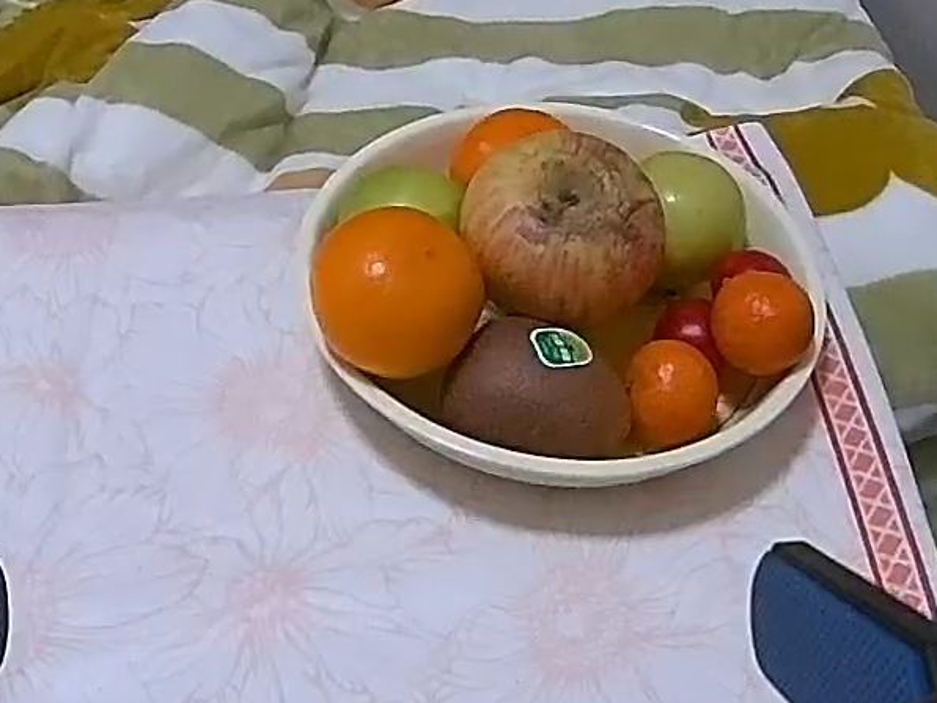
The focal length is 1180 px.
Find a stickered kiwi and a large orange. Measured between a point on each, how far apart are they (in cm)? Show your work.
Stickered kiwi: pixel (535, 386), depth ≈ 37.8 cm
Large orange: pixel (400, 291), depth ≈ 38.0 cm
Gap across the image ≈ 5.3 cm
Depth gap = 38.0 - 37.8 = 0.2 cm
Distance = √(gap across the image² + depth gap²) = √(5.3² + 0.2²) = 5.3 cm
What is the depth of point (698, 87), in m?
0.887
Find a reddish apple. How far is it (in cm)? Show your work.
Pixel: (562, 227)
Edges: (524, 135), (608, 321)
Size in pixels = √((608 - 524)² + (321 - 135)²) = 204 px
Actual size ≈ 7.2 cm
Distance = focal length · actual size / size in pixels = 1180 · 7.2 / 204 = 41.6 cm
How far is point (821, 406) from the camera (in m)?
0.422
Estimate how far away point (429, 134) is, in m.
0.492
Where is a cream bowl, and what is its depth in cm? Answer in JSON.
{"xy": [684, 455], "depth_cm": 36.6}
